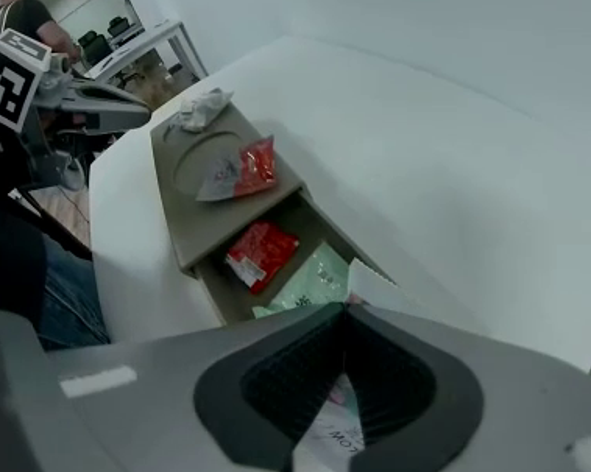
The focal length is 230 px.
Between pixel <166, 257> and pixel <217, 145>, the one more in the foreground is pixel <217, 145>.
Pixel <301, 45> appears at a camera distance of 45.2cm.
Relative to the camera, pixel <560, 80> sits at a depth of 12.6cm.
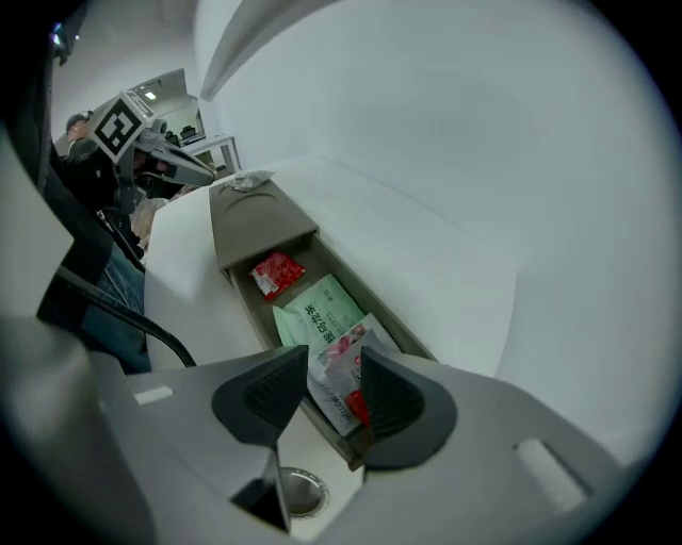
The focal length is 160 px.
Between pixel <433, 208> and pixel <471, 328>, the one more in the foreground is pixel <471, 328>.
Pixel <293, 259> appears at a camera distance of 21.3cm.
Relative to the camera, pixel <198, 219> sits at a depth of 29.1cm.
